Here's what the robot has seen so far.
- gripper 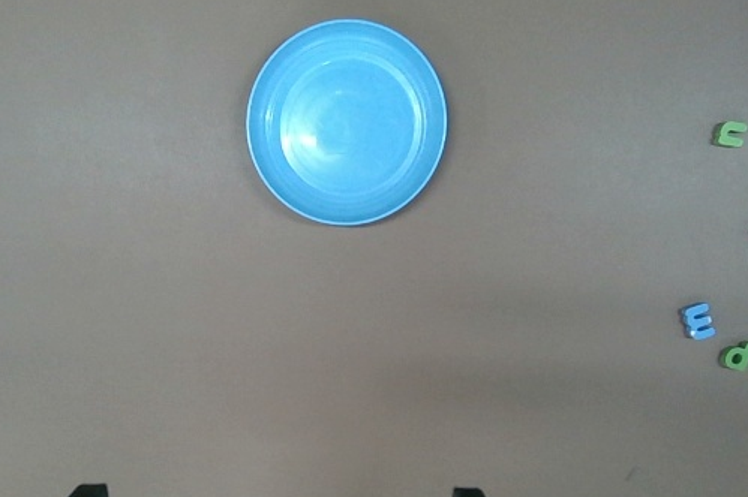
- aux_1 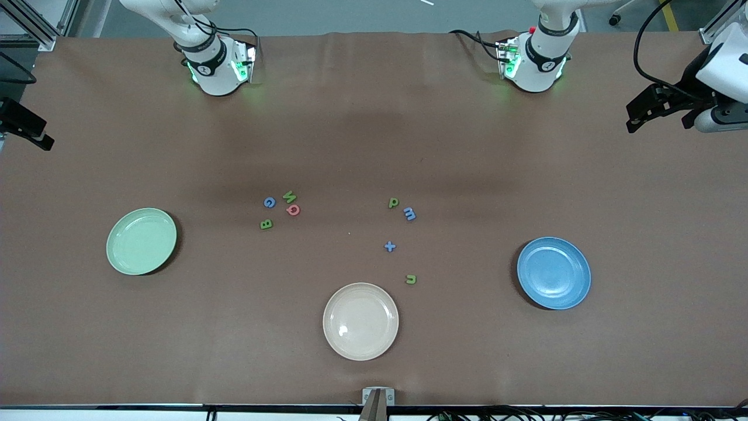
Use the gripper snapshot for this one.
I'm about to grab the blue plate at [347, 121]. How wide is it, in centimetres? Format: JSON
{"result_cm": 20.0}
